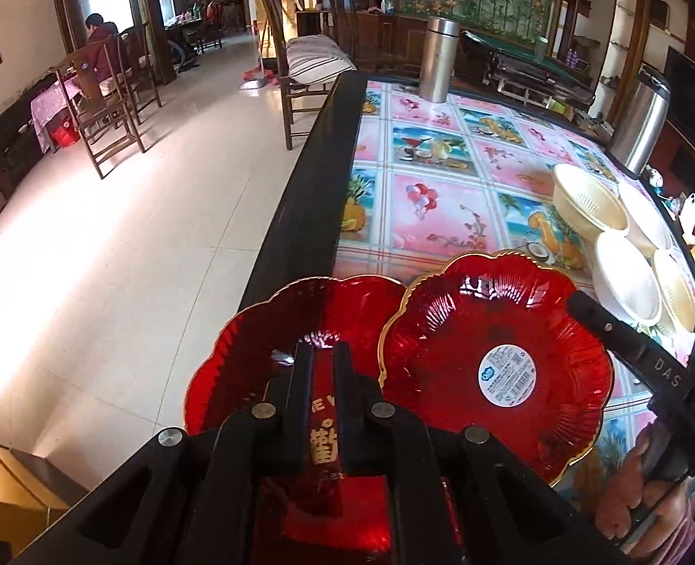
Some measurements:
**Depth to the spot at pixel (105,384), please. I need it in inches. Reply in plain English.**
The camera sees the spot at pixel (105,384) at a depth of 33.6 in.

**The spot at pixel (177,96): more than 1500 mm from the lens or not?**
Yep

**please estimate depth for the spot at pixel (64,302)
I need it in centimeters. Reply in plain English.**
From the viewpoint of this photo, the spot at pixel (64,302) is 102.0 cm away.

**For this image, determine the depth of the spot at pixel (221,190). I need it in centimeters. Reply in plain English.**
Measured from the camera, the spot at pixel (221,190) is 148.4 cm away.

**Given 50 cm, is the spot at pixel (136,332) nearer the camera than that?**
Nope

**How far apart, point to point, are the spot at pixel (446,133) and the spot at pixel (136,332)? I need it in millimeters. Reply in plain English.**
A string stretched from the spot at pixel (446,133) to the spot at pixel (136,332) would measure 1231 mm.

